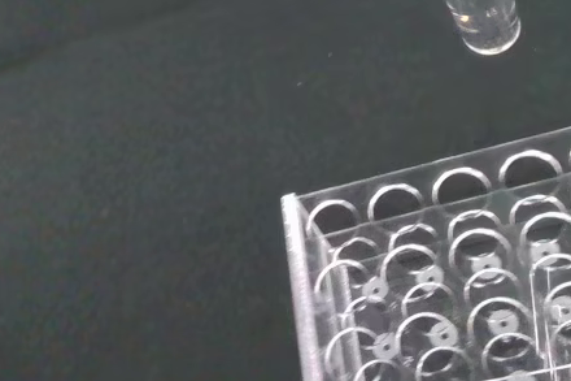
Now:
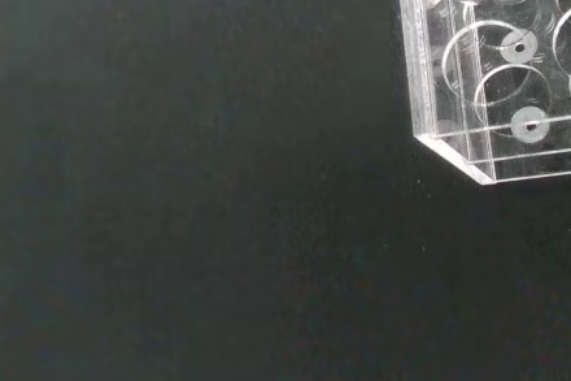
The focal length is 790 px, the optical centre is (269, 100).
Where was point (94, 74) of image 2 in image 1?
[46, 361]
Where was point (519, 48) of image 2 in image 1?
[385, 345]
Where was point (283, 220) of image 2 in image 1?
out of view
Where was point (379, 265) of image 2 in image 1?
out of view
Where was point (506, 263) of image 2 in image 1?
out of view
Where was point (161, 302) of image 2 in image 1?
out of view
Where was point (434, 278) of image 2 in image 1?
out of view
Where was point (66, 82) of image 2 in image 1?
[21, 368]
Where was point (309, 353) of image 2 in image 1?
out of view
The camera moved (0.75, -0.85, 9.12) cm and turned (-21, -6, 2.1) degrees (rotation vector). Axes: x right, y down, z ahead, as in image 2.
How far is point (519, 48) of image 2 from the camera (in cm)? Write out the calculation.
Same point in image 1: (385, 345)
Lens distortion: small
With the camera's turn undone = (385, 345) rotated by (21, 6, -2.1) degrees = (469, 44)
Disparity in x = 469 - 519 = -50 px
Pixels from centre = 469 - 269 = 200 px
Depth = (focal length · move right - pixels from centre · move ahead) / disparity = (790 · 0.75 - 200 · 9.12) / (-50) = (592.5 - 1824) / (-50) = -1231.5 / (-50) = 24.6 cm
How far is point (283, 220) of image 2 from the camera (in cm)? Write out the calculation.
Same point in image 1: out of view, so can't triangulate
Depth by eye ≈ 26.8 cm
